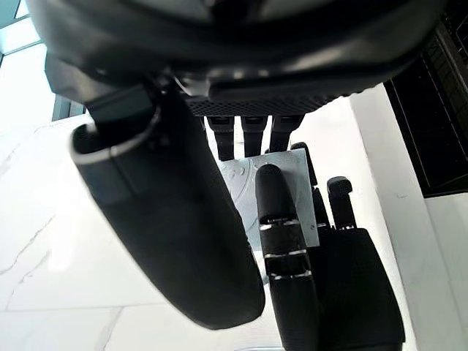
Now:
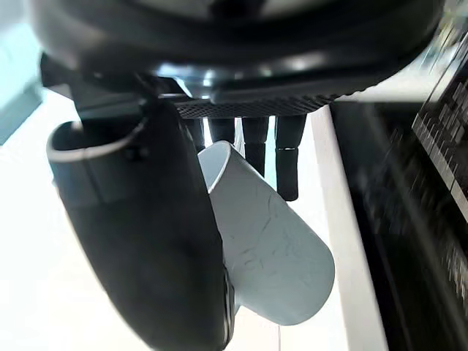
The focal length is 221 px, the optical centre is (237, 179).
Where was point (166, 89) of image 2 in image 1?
on the gripper
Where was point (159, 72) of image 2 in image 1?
on the gripper
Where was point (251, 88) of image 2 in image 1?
on the gripper
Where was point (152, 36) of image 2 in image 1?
on the gripper
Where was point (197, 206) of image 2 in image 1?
on the gripper
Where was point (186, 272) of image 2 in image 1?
on the gripper
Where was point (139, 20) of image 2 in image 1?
on the gripper
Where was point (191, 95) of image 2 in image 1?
on the gripper
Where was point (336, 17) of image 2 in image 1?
on the gripper
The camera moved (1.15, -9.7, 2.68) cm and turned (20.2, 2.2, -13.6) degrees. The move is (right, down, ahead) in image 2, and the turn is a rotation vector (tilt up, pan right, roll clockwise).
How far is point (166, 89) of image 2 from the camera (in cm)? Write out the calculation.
Same point in image 1: it moves with the camera, so can't triangulate
Estimated depth ≈ 6.0 cm
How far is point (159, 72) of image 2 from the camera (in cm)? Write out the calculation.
Same point in image 1: it moves with the camera, so can't triangulate
Estimated depth ≈ 4.8 cm
